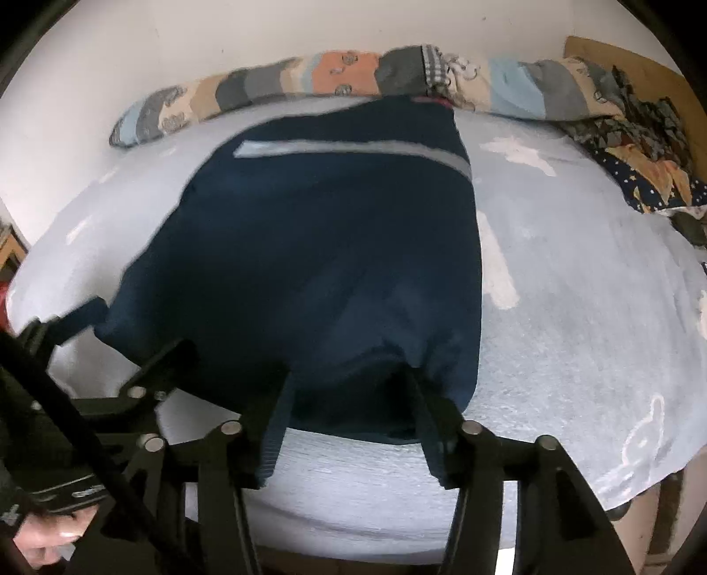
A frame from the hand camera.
The camera is separated from point 295,223 by 16.4 cm.
The camera is separated from point 490,193 by 24.3 cm.
Point 578,277 lies at a distance from point 374,524 of about 24.3 cm.
Seen from the camera, point 578,277 lies at a depth of 17.4 cm.
The front-to-back separation from point 374,524 back to point 342,196 is 6.0 cm.
Point 355,235 is at a depth of 14.9 cm.
A string stretched from point 355,235 to point 435,203 would measure 6.0 cm.
